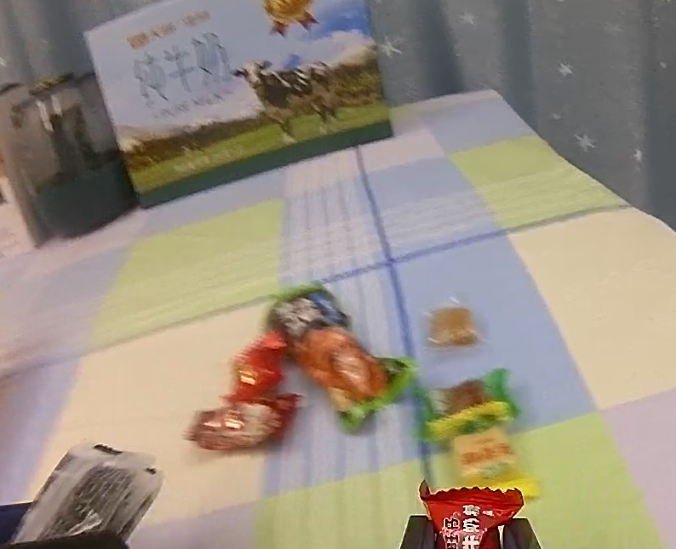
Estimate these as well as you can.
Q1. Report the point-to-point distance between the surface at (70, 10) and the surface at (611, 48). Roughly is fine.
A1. 0.77 meters

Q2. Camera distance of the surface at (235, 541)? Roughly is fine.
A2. 0.24 meters

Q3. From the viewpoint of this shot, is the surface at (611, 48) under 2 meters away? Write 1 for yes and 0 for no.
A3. 1

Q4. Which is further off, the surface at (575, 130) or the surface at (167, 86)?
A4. The surface at (575, 130)

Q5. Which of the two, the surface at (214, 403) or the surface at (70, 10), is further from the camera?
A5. The surface at (70, 10)

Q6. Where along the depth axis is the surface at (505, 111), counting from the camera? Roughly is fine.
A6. 0.66 meters

